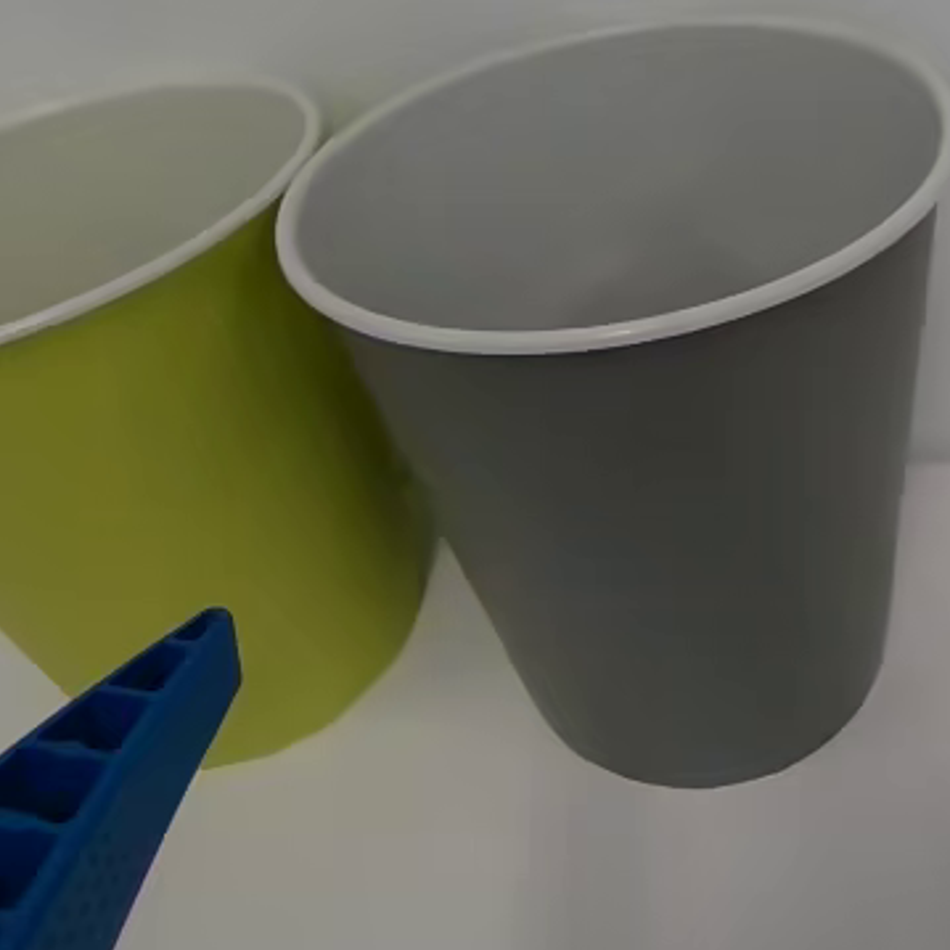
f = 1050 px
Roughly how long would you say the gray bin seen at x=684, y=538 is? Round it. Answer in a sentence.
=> Tip to tip, the gray bin seen at x=684, y=538 measures about 10 inches.
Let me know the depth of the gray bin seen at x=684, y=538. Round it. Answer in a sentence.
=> The range from the camera to the gray bin seen at x=684, y=538 is 12 inches.
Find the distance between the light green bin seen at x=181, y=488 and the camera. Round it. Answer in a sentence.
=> From the viewpoint of this photo, the light green bin seen at x=181, y=488 is 13 inches away.
